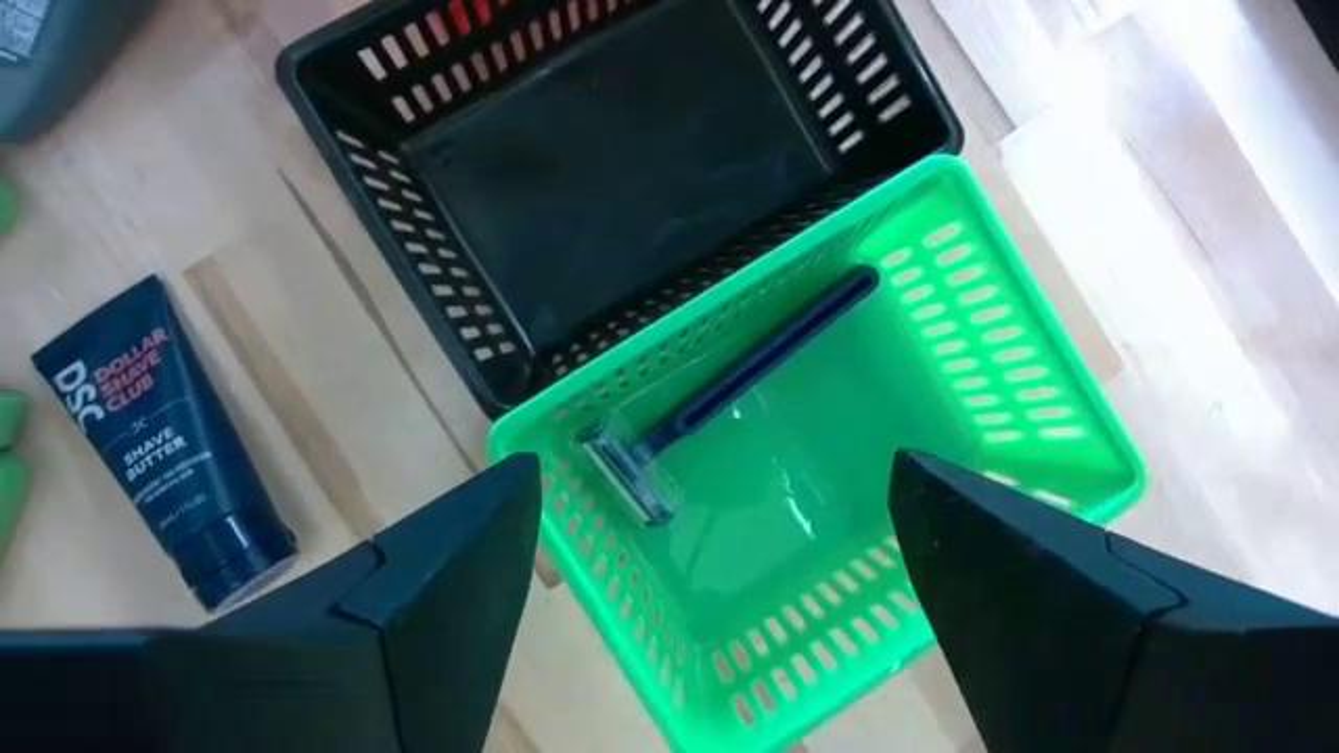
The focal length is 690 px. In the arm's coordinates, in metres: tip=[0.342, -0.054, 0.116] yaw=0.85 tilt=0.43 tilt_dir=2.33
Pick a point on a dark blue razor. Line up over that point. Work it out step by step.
Dark blue razor: pixel (720, 388)
Going straight down, the gripper lands at: (682, 456)
Offset right in the image ≈ 0.013 m
Offset up in the image ≈ 0.023 m
Image right, in the arm's axes = (cos(yaw), sin(yaw)) = (cos(0.85), sin(0.85)) = (0.660, 0.751)
Image up, in the arm's axes = (-sin(yaw), cos(yaw)) = (-0.751, 0.660)
Move = offset right × image right + offset up × image up = 0.013 × (0.660, 0.751) + 0.023 × (-0.751, 0.660) = (-0.009, 0.025) m
Goal = tip + move = (0.342, -0.054) + (-0.009, 0.025) = (0.333, -0.029) m
Distance to move = √((-0.009)² + 0.025²) = 0.027 m
Already lined up (within 0.02 m)? 0.027 ≥ 0.02, so no
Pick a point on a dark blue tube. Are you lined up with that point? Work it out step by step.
Dark blue tube: pixel (155, 438)
Going straight down, the gripper lands at: (682, 456)
Offset right in the image ≈ -0.163 m
Offset up in the image ≈ 0.006 m
Image right, in the arm's axes = (cos(yaw), sin(yaw)) = (cos(0.85), sin(0.85)) = (0.660, 0.751)
Image up, in the arm's axes = (-sin(yaw), cos(yaw)) = (-0.751, 0.660)
Move = offset right × image right + offset up × image up = -0.163 × (0.660, 0.751) + 0.006 × (-0.751, 0.660) = (-0.112, -0.118) m
Goal = tip + move = (0.342, -0.054) + (-0.112, -0.118) = (0.230, -0.172) m
Distance to move = √((-0.112)² + (-0.118)²) = 0.163 m
Lined up (within 0.02 m)? 0.163 ≥ 0.02, so no
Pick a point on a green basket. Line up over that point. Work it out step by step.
Green basket: pixel (1028, 377)
Going straight down, the gripper lands at: (682, 456)
Offset right in the image ≈ 0.105 m
Offset up in the image ≈ 0.026 m
Image right, in the arm's axes = (cos(yaw), sin(yaw)) = (cos(0.85), sin(0.85)) = (0.660, 0.751)
Image up, in the arm's axes = (-sin(yaw), cos(yaw)) = (-0.751, 0.660)
Move = offset right × image right + offset up × image up = 0.105 × (0.660, 0.751) + 0.026 × (-0.751, 0.660) = (0.050, 0.096) m
Goal = tip + move = (0.342, -0.054) + (0.050, 0.096) = (0.392, 0.042) m
Distance to move = √(0.050² + 0.096²) = 0.108 m
Already lined up (within 0.02 m)? 0.108 ≥ 0.02, so no
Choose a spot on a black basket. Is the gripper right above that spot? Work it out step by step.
Black basket: pixel (358, 126)
Going straight down, the gripper lands at: (682, 456)
Offset right in the image ≈ -0.097 m
Offset up in the image ≈ 0.098 m
Image right, in the arm's axes = (cos(yaw), sin(yaw)) = (cos(0.85), sin(0.85)) = (0.660, 0.751)
Image up, in the arm's axes = (-sin(yaw), cos(yaw)) = (-0.751, 0.660)
Move = offset right × image right + offset up × image up = -0.097 × (0.660, 0.751) + 0.098 × (-0.751, 0.660) = (-0.138, -0.008) m
Goal = tip + move = (0.342, -0.054) + (-0.138, -0.008) = (0.204, -0.062) m
Distance to move = √((-0.138)² + (-0.008)²) = 0.138 m
Lined up (within 0.02 m)? 0.138 ≥ 0.02, so no
